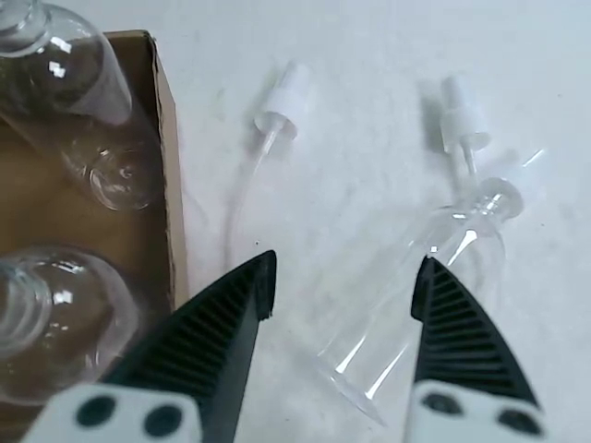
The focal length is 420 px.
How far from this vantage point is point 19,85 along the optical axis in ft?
0.409

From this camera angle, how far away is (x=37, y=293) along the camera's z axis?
0.096 meters

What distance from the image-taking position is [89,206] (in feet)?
0.705

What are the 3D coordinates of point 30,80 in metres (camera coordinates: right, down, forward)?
(-0.083, -0.042, 0.125)

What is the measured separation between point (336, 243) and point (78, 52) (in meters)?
0.141

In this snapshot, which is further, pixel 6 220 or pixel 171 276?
pixel 6 220

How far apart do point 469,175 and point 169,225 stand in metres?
0.168

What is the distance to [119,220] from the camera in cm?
21.3

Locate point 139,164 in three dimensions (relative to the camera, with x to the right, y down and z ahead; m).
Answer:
(-0.084, -0.029, 0.209)

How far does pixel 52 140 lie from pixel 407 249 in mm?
169

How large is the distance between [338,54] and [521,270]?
17.1cm

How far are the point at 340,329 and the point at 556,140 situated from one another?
179mm

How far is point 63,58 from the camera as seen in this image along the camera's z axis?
12.7cm

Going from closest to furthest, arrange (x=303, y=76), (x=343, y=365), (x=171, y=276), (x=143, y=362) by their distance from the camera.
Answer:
(x=143, y=362), (x=171, y=276), (x=343, y=365), (x=303, y=76)

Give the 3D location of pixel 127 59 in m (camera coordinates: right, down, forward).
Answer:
(-0.078, -0.070, 0.181)

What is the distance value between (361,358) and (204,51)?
207 mm

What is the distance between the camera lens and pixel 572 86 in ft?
0.902

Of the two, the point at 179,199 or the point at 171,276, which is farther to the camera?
the point at 179,199

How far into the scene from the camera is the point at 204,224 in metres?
0.220

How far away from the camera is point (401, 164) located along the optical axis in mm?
242

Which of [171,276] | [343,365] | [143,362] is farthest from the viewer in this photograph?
[343,365]

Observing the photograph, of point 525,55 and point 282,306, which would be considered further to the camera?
point 525,55

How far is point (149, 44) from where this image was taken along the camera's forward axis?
0.177 m
